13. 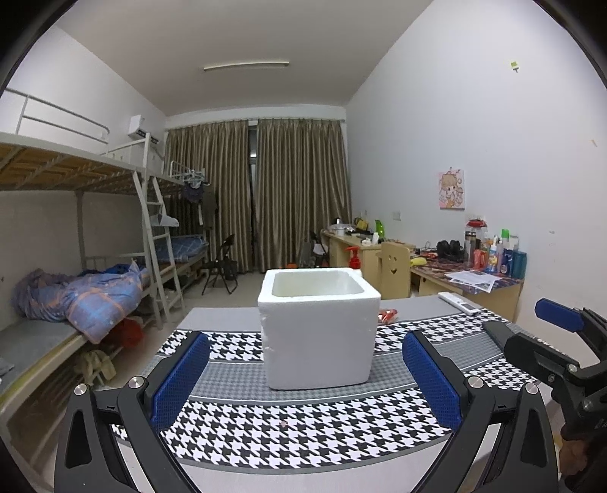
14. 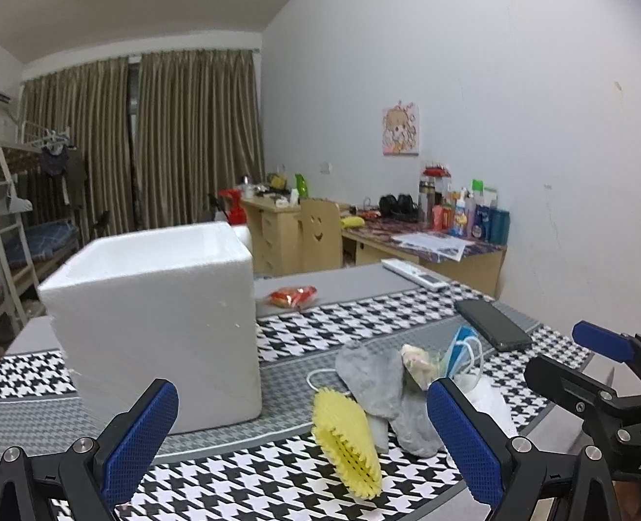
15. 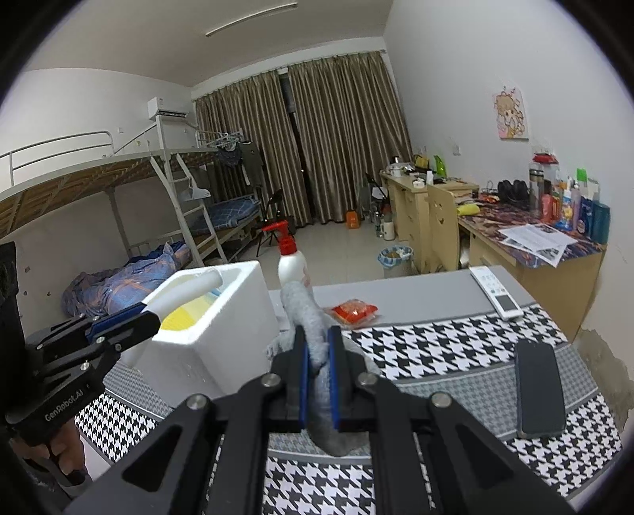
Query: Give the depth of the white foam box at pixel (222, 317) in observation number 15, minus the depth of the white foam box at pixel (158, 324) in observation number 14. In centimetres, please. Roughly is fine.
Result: 5 cm.
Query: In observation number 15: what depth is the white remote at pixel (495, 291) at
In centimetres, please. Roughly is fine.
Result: About 38 cm.
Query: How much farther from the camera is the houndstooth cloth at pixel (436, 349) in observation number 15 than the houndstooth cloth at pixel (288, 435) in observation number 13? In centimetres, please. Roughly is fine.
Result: 8 cm.
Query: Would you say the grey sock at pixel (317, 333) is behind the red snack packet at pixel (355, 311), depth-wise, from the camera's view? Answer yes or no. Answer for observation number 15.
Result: No.
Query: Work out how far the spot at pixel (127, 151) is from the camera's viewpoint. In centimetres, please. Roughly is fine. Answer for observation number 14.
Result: About 297 cm.
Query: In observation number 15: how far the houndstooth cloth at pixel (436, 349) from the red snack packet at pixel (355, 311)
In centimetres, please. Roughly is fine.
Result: About 16 cm.
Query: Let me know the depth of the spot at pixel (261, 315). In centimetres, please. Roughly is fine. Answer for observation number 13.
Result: About 31 cm.
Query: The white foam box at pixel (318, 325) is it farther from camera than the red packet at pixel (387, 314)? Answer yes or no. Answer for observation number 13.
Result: No.
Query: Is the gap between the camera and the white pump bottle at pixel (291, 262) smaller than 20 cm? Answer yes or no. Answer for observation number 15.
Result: No.
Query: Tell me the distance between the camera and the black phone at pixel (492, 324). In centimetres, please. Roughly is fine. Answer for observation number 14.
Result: About 42 cm.
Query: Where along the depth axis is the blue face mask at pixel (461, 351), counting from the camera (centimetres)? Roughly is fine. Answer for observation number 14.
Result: About 25 cm.
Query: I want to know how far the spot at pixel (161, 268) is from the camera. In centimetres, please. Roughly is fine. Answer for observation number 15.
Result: About 144 cm.
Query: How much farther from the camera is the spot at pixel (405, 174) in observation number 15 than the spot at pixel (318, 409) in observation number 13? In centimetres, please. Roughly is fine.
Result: 223 cm.
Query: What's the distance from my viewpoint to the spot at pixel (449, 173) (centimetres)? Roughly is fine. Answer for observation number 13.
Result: About 146 cm.
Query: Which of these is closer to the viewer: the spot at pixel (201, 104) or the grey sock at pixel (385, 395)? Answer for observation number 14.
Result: The grey sock at pixel (385, 395).
